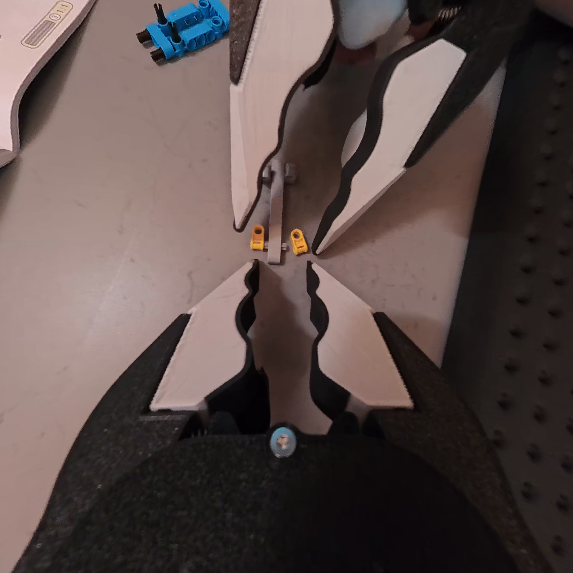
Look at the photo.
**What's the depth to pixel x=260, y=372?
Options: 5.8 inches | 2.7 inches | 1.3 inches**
5.8 inches

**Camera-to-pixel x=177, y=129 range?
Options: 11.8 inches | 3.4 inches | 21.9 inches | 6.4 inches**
6.4 inches

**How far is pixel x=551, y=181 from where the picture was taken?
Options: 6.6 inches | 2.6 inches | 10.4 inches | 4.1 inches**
6.6 inches

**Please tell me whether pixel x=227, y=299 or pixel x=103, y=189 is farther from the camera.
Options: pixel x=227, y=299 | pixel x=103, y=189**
pixel x=103, y=189

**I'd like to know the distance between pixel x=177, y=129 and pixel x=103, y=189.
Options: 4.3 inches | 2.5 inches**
2.5 inches

